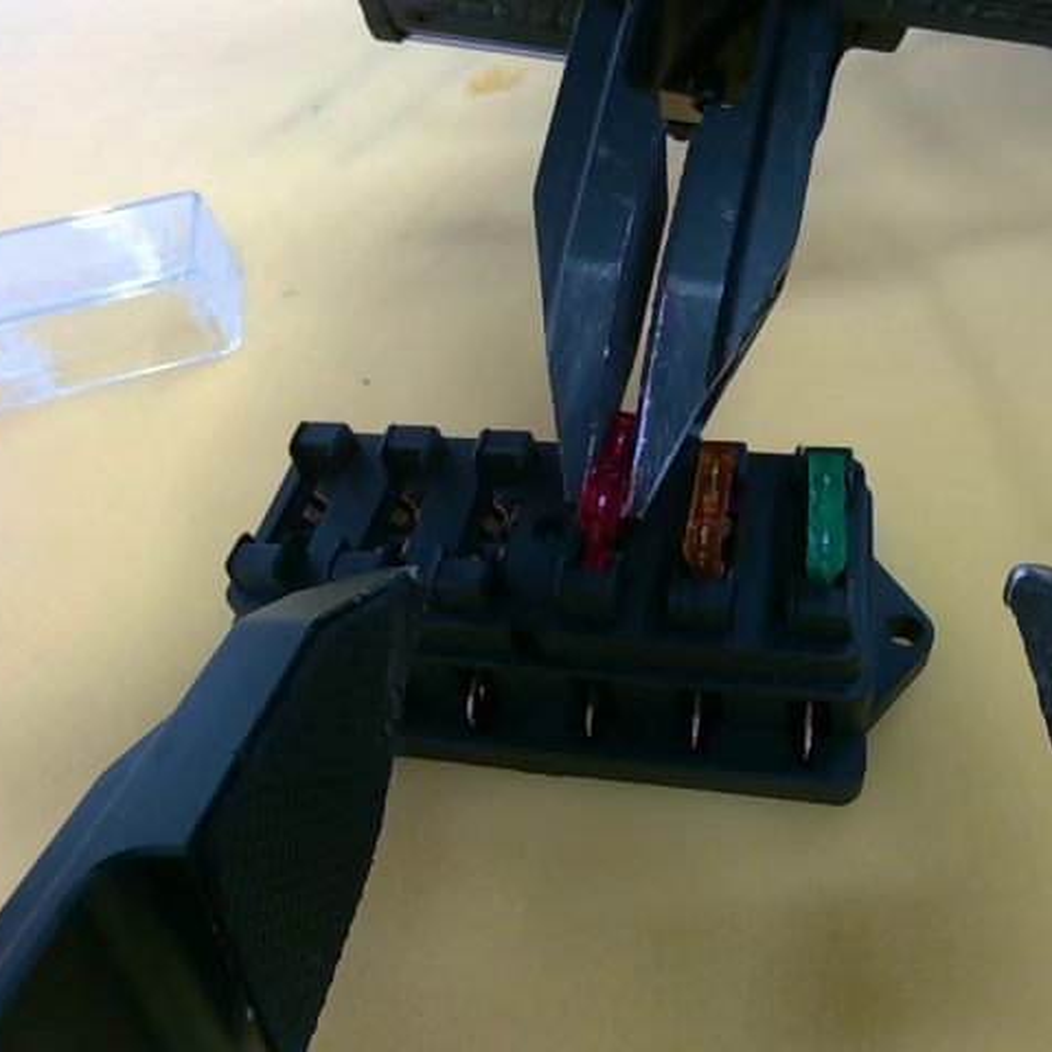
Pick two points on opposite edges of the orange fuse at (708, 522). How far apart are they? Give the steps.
Actual size ≈ 2.0 cm
Endpoints: (701, 575), (719, 442)
Size in the image = √((719 - 701)² + (575 - 442)²) = 134 px
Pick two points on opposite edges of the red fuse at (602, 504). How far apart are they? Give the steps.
Actual size ≈ 2.1 cm
Endpoints: (586, 561), (629, 413)
Size in the image = √((629 - 586)² + (561 - 413)²) = 154 px
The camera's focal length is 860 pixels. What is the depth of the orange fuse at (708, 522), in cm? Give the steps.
Depth = focal length × actual size / size in the image = 860 × 2.0 / 134 = 12.8 cm
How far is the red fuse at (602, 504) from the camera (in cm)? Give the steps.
Depth = focal length × actual size / size in the image = 860 × 2.1 / 154 = 11.7 cm
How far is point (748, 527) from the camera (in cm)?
12.4
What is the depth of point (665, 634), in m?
0.117
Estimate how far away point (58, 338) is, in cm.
19.8
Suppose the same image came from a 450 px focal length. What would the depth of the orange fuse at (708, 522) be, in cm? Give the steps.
Depth = focal length × actual size / size in the image = 450 × 2.0 / 134 = 6.7 cm
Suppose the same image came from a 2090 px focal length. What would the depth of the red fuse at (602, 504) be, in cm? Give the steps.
Depth = focal length × actual size / size in the image = 2090 × 2.1 / 154 = 28.5 cm
